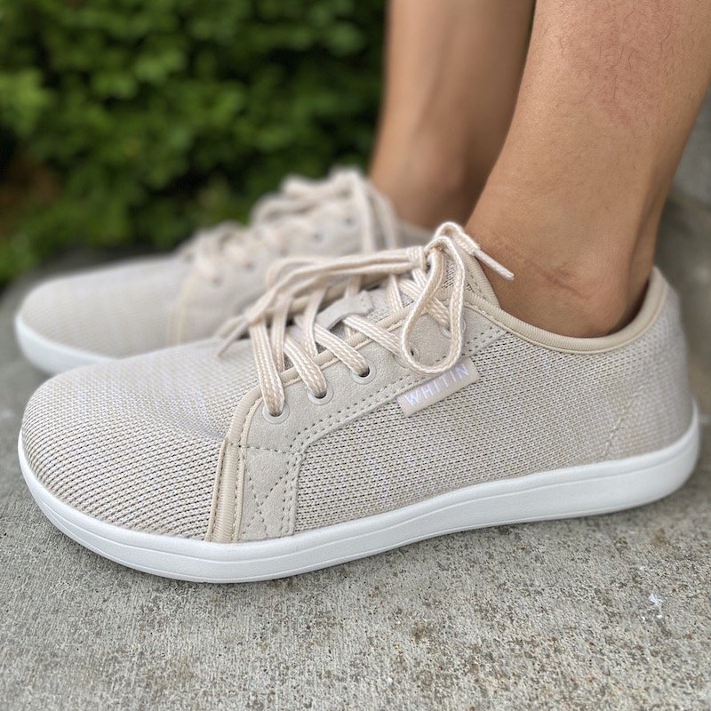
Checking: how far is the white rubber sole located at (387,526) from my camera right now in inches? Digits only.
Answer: 17.0
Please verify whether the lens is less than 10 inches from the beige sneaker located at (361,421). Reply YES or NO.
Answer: NO.
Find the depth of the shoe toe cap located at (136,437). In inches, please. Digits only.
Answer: 16.5
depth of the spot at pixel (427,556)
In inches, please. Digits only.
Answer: 17.3
